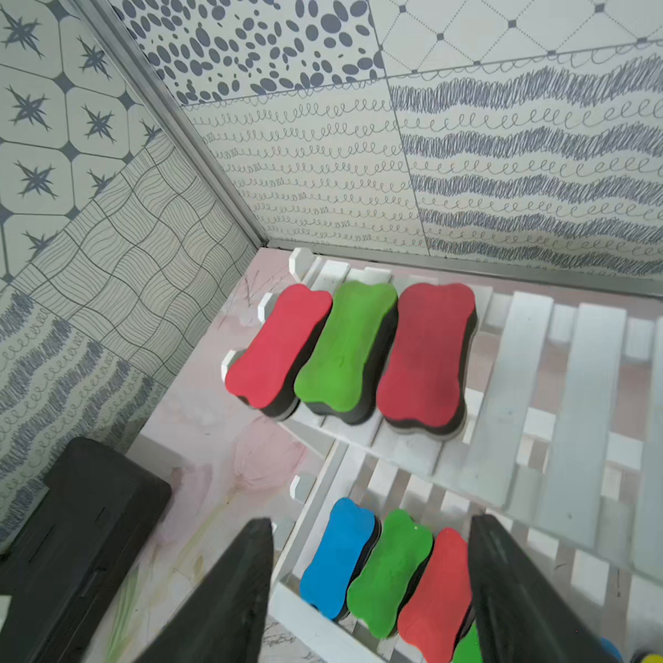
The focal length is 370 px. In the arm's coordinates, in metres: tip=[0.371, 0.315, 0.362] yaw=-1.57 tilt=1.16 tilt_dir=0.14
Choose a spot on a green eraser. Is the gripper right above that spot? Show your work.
Green eraser: at (377, 592)
Spot straight below the gripper: (459, 600)
Error right in the picture ~ -0.054 m
Error up in the picture ~ 0.005 m
Picture right, in the arm's axes = (cos(yaw), sin(yaw)) = (cos(-1.57), sin(-1.57)) = (0.001, -1.000)
Picture up, in the arm's axes = (-sin(yaw), cos(yaw)) = (1.000, 0.001)
Move = error right * picture right + error up * picture up = -0.054 * (0.001, -1.000) + 0.005 * (1.000, 0.001) = (0.005, 0.054) m
Target = tip + move = (0.371, 0.315) + (0.005, 0.054) = (0.376, 0.369) m
Distance to move = sqrt(0.005**2 + 0.054**2) = 0.054 m
Lined up (within 0.02 m)? 0.054 >= 0.02, so no
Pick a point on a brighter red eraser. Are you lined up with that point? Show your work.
Brighter red eraser: at (259, 378)
Spot straight below the gripper: (459, 600)
Error right in the picture ~ -0.073 m
Error up in the picture ~ 0.080 m
Picture right, in the arm's axes = (cos(yaw), sin(yaw)) = (cos(-1.57), sin(-1.57)) = (0.001, -1.000)
Picture up, in the arm's axes = (-sin(yaw), cos(yaw)) = (1.000, 0.001)
Move = error right * picture right + error up * picture up = -0.073 * (0.001, -1.000) + 0.080 * (1.000, 0.001) = (0.080, 0.073) m
Target = tip + move = (0.371, 0.315) + (0.080, 0.073) = (0.451, 0.388) m
Distance to move = sqrt(0.080**2 + 0.073**2) = 0.108 m
Lined up (within 0.02 m)? 0.108 >= 0.02, so no
